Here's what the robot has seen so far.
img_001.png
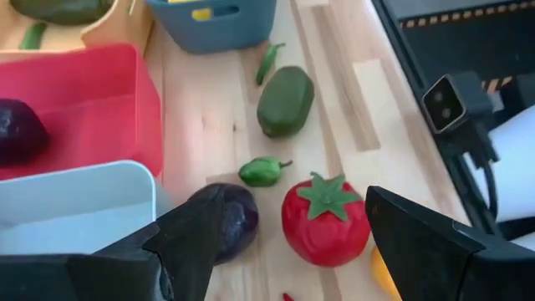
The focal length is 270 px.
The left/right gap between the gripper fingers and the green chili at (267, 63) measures 14 millimetres left.
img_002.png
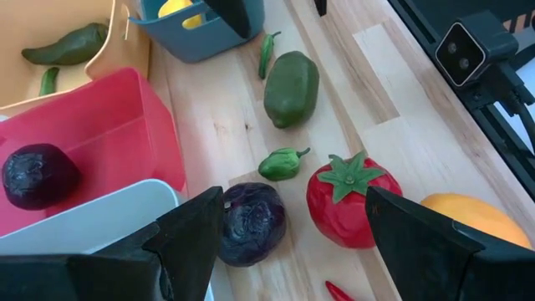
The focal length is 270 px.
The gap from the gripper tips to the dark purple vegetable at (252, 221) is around 91 millimetres.
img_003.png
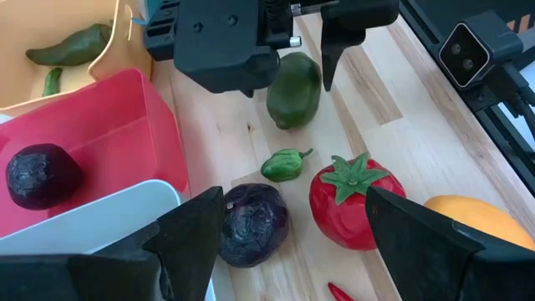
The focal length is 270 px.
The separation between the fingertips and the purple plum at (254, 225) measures 91 millimetres.
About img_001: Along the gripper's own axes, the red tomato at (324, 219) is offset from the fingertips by 27 millimetres right, 50 millimetres down and 62 millimetres forward.
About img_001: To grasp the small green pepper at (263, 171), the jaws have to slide left.
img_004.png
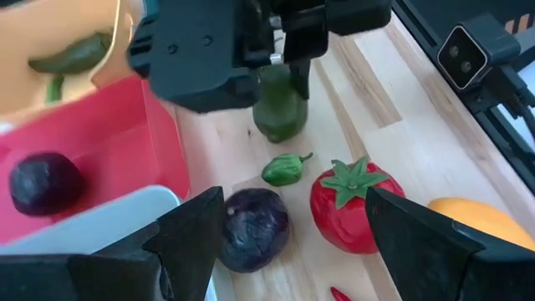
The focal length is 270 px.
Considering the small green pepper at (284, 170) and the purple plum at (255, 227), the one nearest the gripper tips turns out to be the purple plum.
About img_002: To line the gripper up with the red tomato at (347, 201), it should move 41 millimetres right and 35 millimetres down.
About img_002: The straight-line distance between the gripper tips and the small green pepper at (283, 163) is 133 millimetres.
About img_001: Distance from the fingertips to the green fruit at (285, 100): 154 millimetres.
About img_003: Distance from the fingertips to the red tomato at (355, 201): 82 millimetres.
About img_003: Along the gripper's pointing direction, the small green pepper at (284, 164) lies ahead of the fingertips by 128 millimetres.
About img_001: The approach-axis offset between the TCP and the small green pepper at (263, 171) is 129 millimetres.
